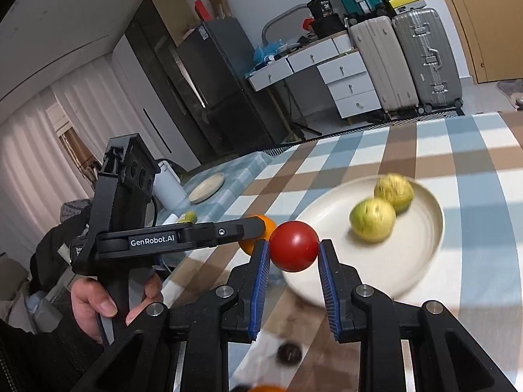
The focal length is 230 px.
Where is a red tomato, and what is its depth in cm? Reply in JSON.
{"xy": [293, 242], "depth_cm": 12.3}
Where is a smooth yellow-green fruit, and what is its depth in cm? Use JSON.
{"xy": [373, 216], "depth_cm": 23.6}
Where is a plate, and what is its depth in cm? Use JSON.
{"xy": [206, 189], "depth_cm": 97.4}
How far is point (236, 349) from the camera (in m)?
0.218
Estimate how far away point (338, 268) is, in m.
0.097
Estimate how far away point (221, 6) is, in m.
1.827
